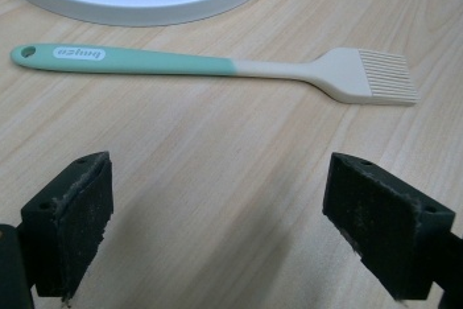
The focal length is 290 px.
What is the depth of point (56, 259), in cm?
6.2
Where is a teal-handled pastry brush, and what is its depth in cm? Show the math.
Position in the image: (132, 60)
Edges: (14, 62), (410, 78)
Size in the image = sqrt((410 - 14)^2 + (78 - 62)^2) = 396 px
Actual size ≈ 20.0 cm
Distance = focal length * actual size / size in the image = 290 * 20.0 / 396 = 14.6 cm
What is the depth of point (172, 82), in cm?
14.3
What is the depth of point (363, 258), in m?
0.079
